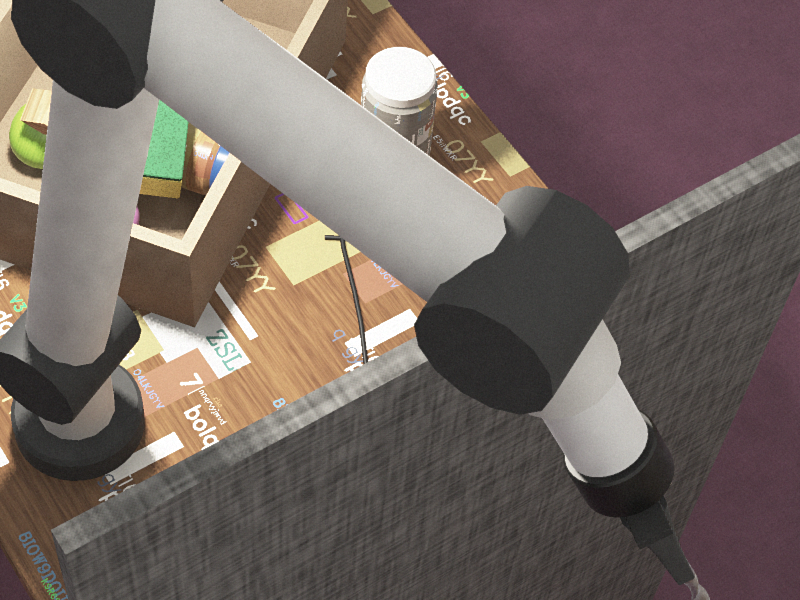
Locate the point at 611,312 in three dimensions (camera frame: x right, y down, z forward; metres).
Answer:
(0.159, 0.009, 1.282)

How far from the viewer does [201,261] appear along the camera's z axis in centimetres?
159.0

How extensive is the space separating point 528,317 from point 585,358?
70 millimetres

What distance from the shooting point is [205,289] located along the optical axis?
5.370ft

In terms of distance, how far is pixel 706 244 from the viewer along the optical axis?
1.29 m

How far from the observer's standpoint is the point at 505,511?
1.48 meters

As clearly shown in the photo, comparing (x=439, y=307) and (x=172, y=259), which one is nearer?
(x=439, y=307)

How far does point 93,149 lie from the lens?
3.674 feet

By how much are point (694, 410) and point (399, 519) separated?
362 millimetres

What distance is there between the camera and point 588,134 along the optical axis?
2.60 meters

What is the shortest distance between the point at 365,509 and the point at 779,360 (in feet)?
4.06

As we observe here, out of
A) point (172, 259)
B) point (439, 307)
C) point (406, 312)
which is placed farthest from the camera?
point (406, 312)

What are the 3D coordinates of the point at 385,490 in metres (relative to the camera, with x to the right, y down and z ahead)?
(-0.011, 0.144, 1.288)

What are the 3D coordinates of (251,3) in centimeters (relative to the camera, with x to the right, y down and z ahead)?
(-16.0, -32.0, 184.4)

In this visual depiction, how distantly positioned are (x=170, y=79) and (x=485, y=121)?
0.84 meters

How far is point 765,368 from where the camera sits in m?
2.39

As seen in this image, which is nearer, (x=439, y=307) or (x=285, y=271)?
(x=439, y=307)

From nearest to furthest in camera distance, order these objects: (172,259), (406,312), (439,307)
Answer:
(439,307), (172,259), (406,312)

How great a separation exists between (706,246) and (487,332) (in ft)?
1.30

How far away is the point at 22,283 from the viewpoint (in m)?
1.66

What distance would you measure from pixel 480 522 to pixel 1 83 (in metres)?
0.68

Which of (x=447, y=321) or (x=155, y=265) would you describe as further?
(x=155, y=265)

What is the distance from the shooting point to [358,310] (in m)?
1.66
